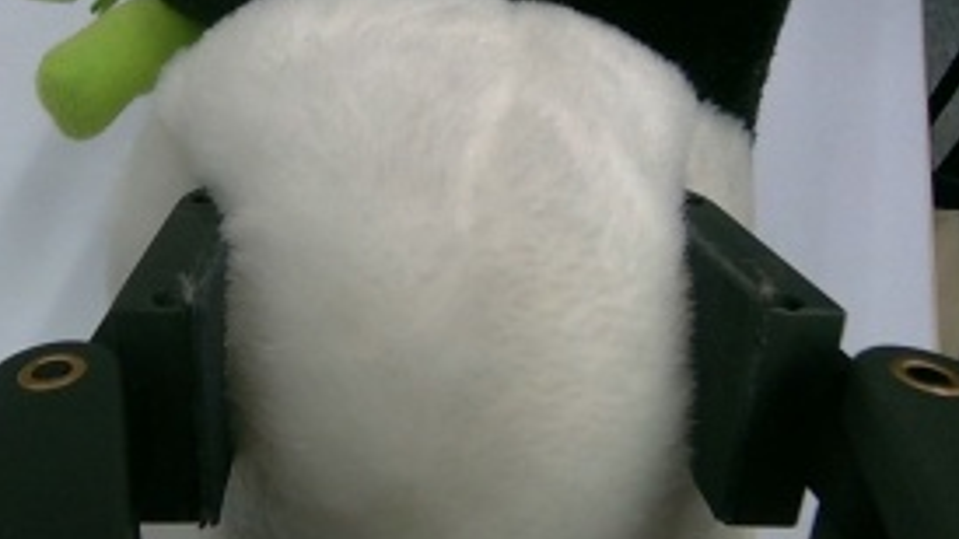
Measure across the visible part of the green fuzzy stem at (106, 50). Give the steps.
True size ≈ 1.3 cm
Edge pixels: (87, 28), (142, 92)
Size in pixels = √((142 - 87)² + (92 - 28)²) = 84 px
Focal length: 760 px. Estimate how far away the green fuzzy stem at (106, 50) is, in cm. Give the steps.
Depth = focal length · true size / size in pixels = 760 · 1.3 / 84 = 11.8 cm
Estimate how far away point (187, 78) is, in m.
0.10
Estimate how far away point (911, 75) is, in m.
0.25
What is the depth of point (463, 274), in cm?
8.0
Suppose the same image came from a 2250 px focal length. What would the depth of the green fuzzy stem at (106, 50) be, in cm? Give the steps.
Depth = focal length · true size / size in pixels = 2250 · 1.3 / 84 = 34.8 cm
